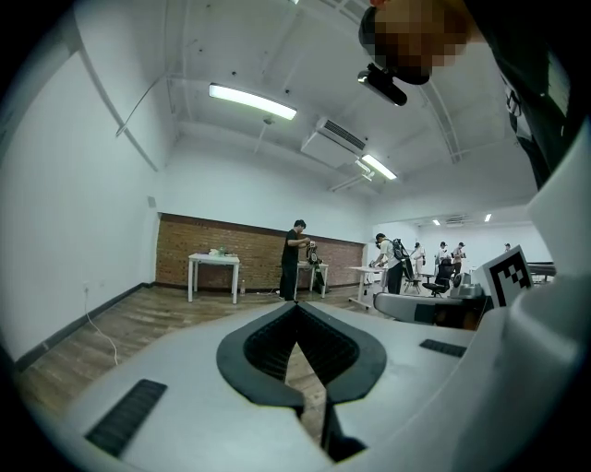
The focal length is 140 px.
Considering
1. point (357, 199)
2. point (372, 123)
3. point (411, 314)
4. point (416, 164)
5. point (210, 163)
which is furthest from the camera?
point (357, 199)

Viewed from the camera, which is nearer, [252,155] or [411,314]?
[411,314]

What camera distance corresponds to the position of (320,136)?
6.262 feet

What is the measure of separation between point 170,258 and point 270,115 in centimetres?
308.2

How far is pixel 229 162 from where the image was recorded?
8.502ft

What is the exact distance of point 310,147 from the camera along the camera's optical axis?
219.5 centimetres

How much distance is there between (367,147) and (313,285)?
3626 mm

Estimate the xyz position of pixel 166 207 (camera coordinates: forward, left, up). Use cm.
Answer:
(205.7, 236.4, 48.7)

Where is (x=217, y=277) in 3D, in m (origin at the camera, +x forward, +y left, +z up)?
(2.578, 1.546, -0.887)

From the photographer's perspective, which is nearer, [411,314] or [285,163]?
[411,314]

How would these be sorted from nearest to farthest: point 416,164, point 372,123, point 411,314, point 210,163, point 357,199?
point 411,314 → point 372,123 → point 210,163 → point 416,164 → point 357,199

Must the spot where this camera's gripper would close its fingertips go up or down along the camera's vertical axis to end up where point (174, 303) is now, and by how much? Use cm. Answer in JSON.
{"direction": "down", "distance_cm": 105.8}

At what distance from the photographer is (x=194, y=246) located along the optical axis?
7.898ft

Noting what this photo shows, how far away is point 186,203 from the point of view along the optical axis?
2.230 m

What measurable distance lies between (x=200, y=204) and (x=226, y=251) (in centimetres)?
106.4

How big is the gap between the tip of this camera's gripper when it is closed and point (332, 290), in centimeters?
395.9

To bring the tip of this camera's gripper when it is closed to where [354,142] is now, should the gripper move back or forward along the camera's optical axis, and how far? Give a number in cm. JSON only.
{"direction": "forward", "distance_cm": 182.1}

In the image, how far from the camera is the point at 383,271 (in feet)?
7.977

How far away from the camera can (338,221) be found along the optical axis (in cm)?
384.9

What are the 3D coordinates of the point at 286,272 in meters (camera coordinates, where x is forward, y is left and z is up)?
(2.183, 0.104, -0.622)

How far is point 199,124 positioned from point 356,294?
17.295ft

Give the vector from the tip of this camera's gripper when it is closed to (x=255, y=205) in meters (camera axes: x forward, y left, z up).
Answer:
(2.728, 0.803, 0.659)

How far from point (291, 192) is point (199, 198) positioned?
197.4 centimetres

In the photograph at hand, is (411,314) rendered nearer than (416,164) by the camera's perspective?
Yes

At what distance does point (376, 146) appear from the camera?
2.561 m

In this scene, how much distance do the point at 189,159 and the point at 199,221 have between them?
1.291m

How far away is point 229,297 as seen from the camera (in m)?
2.432
